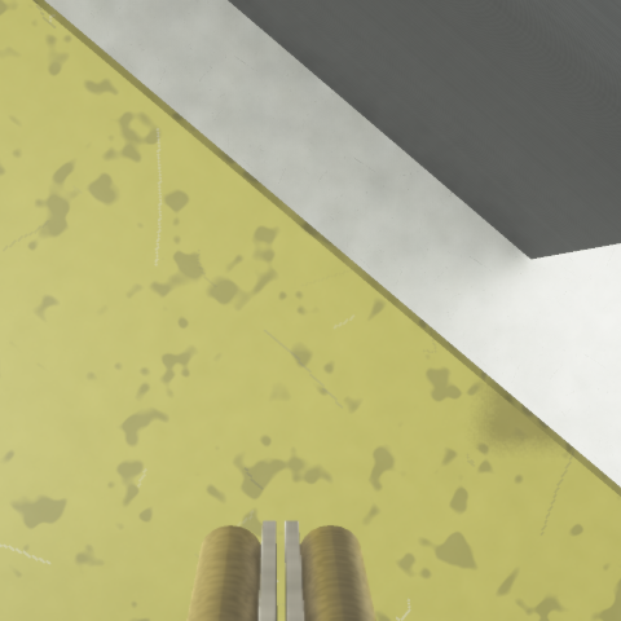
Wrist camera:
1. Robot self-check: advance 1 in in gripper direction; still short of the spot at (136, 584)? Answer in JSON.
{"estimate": true}
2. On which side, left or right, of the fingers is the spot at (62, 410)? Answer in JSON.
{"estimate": "left"}
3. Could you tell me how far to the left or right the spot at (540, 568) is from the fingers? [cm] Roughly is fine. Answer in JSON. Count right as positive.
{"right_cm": 6}
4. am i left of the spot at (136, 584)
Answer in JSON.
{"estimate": false}
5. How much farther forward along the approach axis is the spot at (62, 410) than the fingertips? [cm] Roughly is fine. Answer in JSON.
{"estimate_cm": 6}
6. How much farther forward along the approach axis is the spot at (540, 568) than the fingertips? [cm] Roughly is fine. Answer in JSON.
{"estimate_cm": 6}
